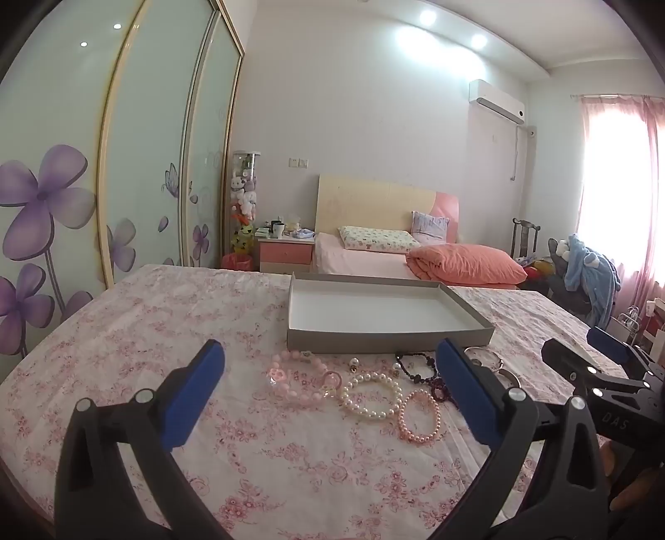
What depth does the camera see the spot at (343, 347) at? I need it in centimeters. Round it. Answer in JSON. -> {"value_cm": 32}
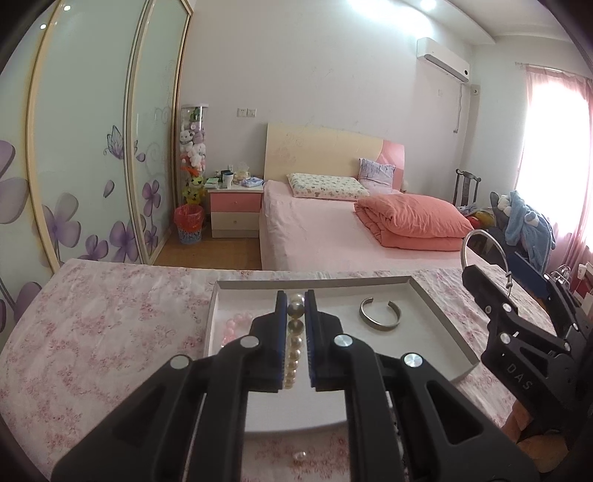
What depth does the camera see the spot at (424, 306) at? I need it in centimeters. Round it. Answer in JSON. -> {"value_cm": 32}
